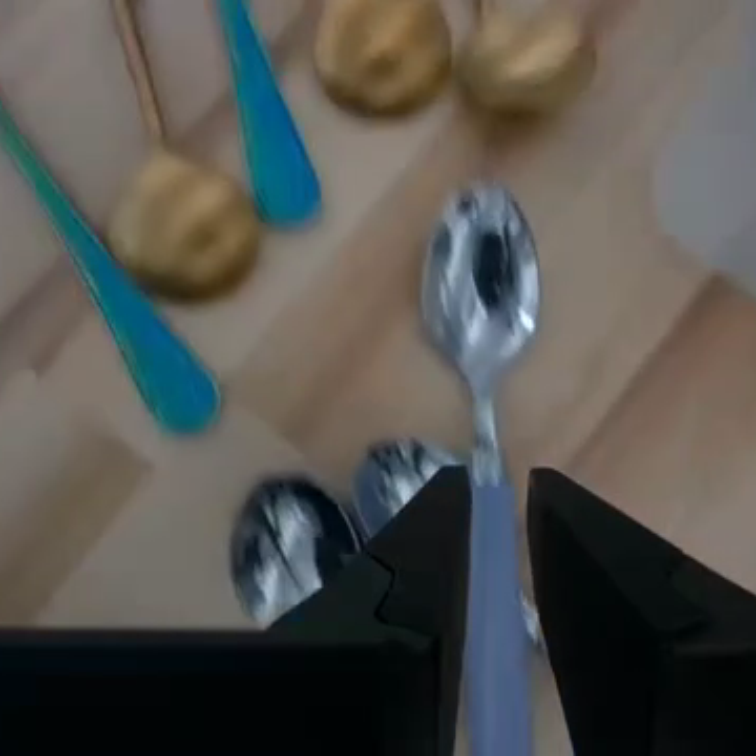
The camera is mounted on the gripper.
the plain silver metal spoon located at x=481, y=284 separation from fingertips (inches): 3
